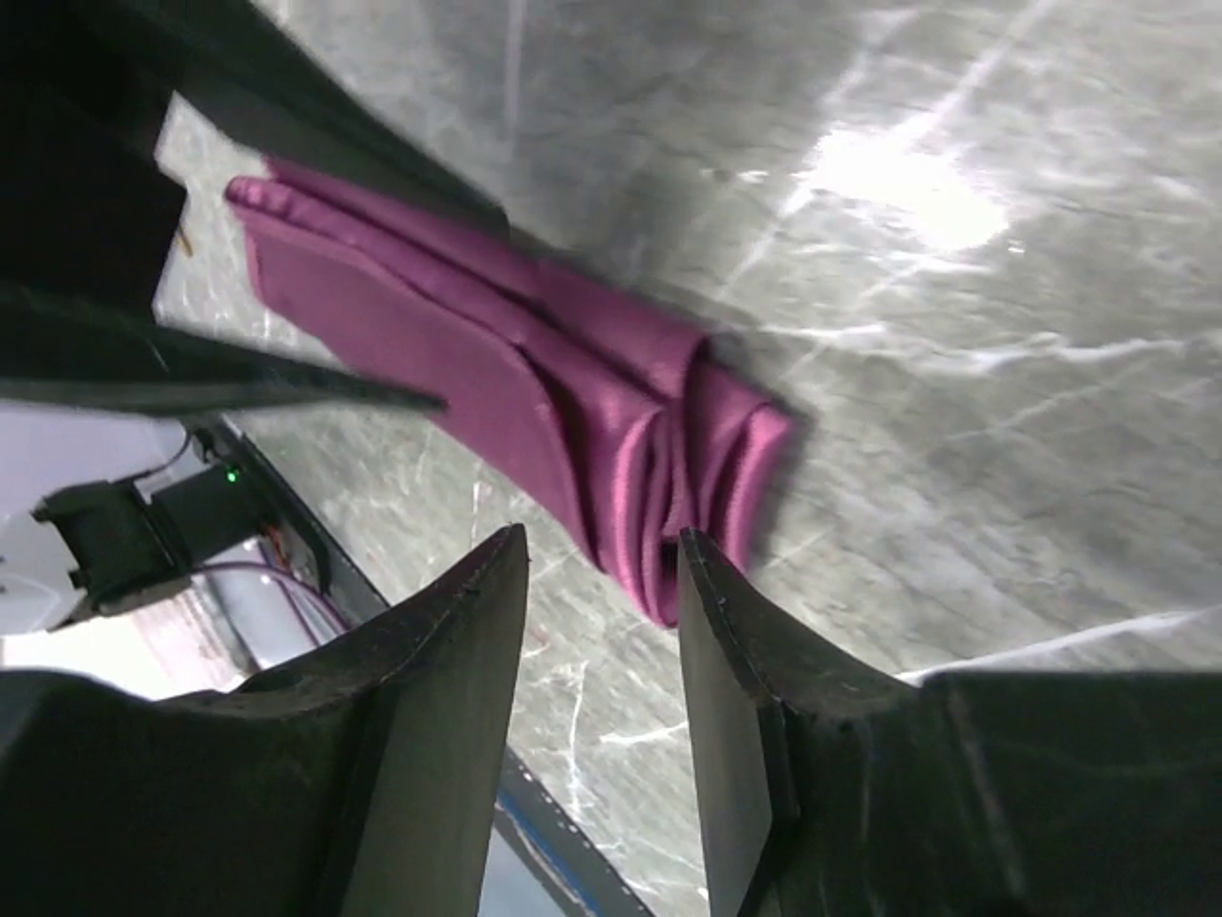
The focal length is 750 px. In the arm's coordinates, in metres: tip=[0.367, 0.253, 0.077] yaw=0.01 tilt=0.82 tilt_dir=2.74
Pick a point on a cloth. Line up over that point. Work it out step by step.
Cloth: pixel (587, 392)
Going straight down, the gripper lands at: (752, 448)
Error right in the image ≈ -0.042 m
Error up in the image ≈ 0.005 m
Image right, in the arm's axes = (cos(yaw), sin(yaw)) = (cos(0.01), sin(0.01)) = (1.000, 0.010)
Image up, in the arm's axes = (-sin(yaw), cos(yaw)) = (-0.010, 1.000)
Move = error right · image right + error up · image up = -0.042 · (1.000, 0.010) + 0.005 · (-0.010, 1.000) = (-0.042, 0.005) m
Goal = tip + move = (0.367, 0.253) + (-0.042, 0.005) = (0.325, 0.258) m
Distance to move = √((-0.042)² + 0.005²) = 0.042 m
Lined up before moving (within 0.02 m)? 0.042 ≥ 0.02, so no
